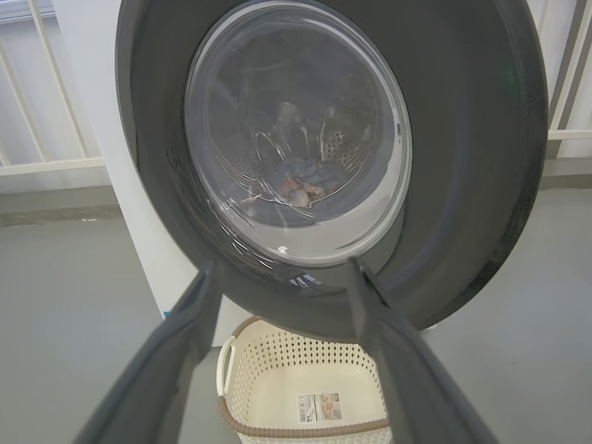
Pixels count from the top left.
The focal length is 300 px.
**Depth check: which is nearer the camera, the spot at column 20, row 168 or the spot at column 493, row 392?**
the spot at column 493, row 392

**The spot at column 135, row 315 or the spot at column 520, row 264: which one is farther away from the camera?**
the spot at column 520, row 264

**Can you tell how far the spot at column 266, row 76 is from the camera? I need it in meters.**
about 0.422 m

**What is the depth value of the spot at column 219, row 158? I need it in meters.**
about 0.462 m

